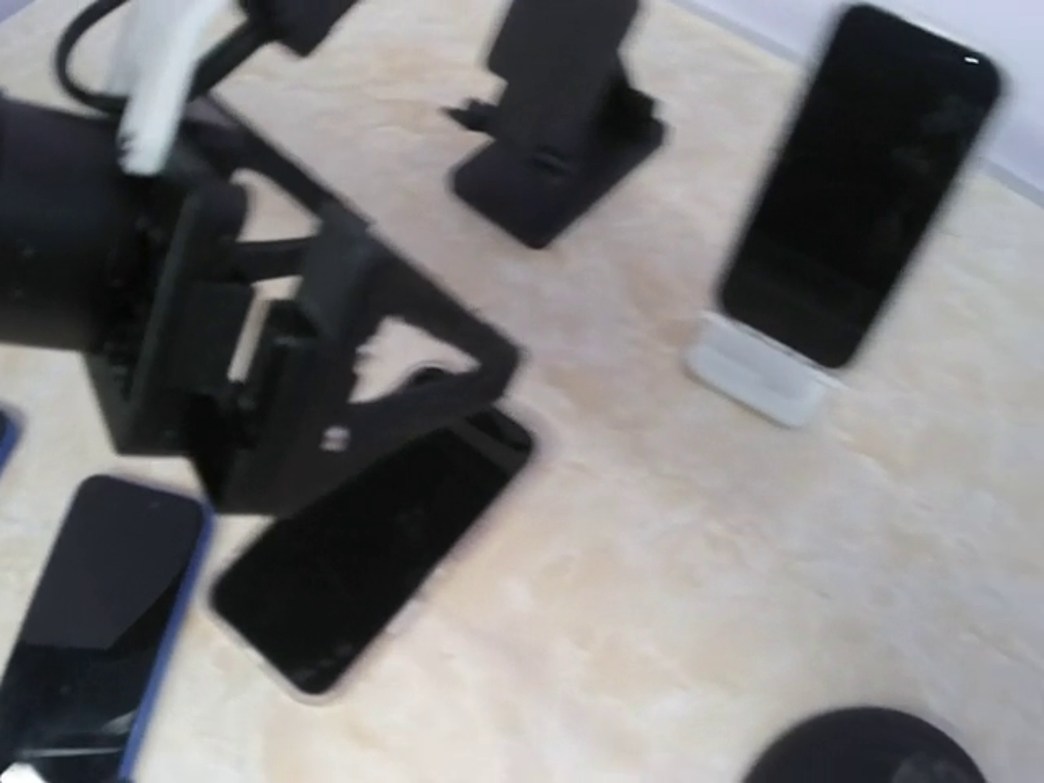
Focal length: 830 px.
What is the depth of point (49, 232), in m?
0.157
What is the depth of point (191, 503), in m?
0.348
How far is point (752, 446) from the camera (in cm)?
36.9
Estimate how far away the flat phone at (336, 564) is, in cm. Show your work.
Physical span ≈ 12.5 cm
Opposite edges: (259, 651), (455, 433)
Span in pixels = √((455 − 259)² + (651 − 433)²) = 293 px
Distance = focal length × physical span / span in pixels = 830 × 12.5 / 293 = 35.4 cm
